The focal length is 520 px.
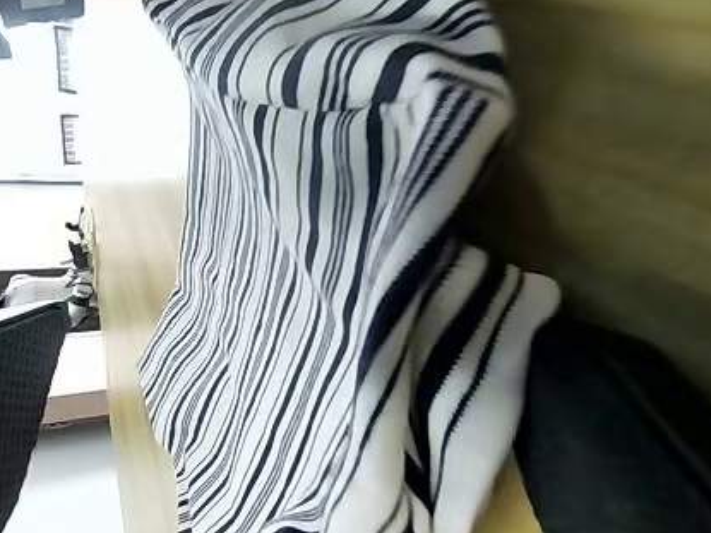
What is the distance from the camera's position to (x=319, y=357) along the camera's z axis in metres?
0.126

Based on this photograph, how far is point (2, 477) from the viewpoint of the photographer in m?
0.071

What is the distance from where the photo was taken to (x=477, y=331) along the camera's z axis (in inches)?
3.55

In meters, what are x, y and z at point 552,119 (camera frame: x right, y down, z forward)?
(0.034, -0.025, 0.097)

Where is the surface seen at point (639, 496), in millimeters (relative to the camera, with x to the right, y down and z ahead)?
(29, 24, 56)

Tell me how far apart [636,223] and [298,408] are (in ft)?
0.287

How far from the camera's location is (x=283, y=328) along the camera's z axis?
14.6 cm

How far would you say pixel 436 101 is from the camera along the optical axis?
0.275 feet

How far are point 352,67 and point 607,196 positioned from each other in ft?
0.162

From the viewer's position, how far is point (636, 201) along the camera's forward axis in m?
0.087

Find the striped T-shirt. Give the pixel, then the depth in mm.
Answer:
[319,194], 113 mm

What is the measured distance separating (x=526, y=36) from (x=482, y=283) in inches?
1.80

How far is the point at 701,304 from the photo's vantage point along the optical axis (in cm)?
8.1

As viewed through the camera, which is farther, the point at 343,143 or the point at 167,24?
the point at 167,24

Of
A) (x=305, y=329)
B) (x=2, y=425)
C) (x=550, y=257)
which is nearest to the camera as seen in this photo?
(x=2, y=425)

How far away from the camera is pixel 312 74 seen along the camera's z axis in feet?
0.359

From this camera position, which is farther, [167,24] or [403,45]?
[167,24]
